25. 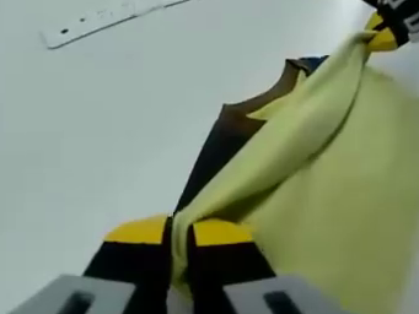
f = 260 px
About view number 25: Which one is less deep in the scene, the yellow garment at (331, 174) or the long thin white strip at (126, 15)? the yellow garment
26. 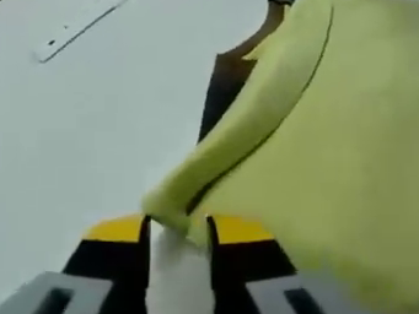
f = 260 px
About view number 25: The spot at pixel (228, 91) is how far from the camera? around 23.9 cm
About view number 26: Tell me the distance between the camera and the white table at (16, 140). around 19.0 cm
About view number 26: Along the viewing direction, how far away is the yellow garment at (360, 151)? around 14.6 cm
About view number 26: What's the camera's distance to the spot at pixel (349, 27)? around 20.9 cm
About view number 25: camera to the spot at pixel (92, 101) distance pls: around 20.8 cm
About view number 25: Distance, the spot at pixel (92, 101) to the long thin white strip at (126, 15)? around 17.3 cm
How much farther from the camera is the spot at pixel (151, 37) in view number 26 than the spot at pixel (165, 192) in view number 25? 6.9 cm
